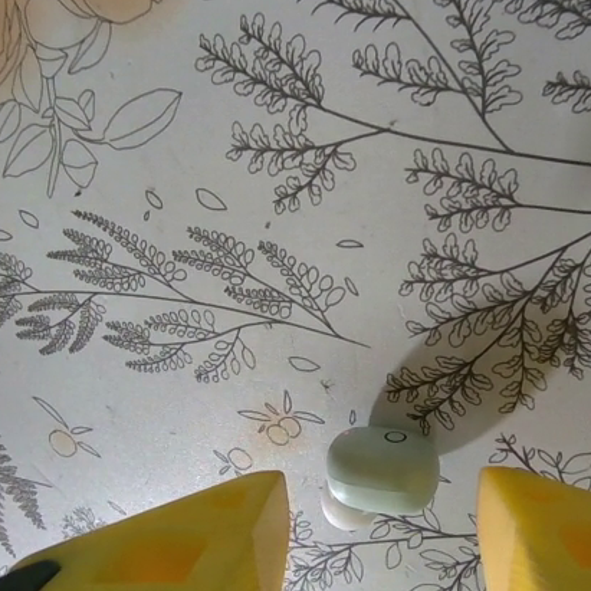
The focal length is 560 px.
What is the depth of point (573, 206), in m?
0.089
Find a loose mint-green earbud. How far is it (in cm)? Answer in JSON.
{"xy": [381, 473], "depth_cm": 10.1}
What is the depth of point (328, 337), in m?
0.110
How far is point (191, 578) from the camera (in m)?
0.060
